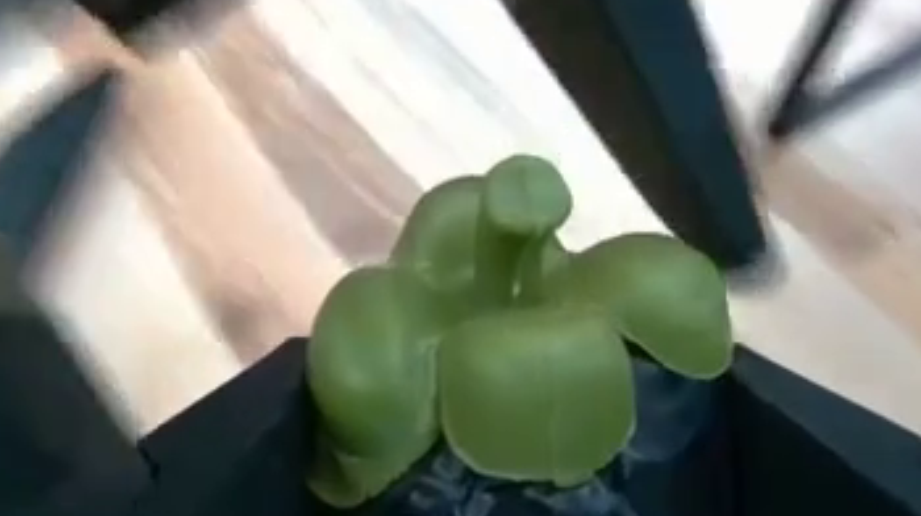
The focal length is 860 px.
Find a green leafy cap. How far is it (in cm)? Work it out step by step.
Position in the image: (511, 443)
Edges: (311, 342), (725, 302)
Span in pixels = sqrt((725 - 311)^2 + (342 - 302)^2) = 416 px
True span ≈ 4.4 cm
Distance from the camera = focal length * true span / span in pixels = 860 * 4.4 / 416 = 9.1 cm
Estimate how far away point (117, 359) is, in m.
0.243
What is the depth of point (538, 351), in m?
0.085
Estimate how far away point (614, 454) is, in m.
0.086
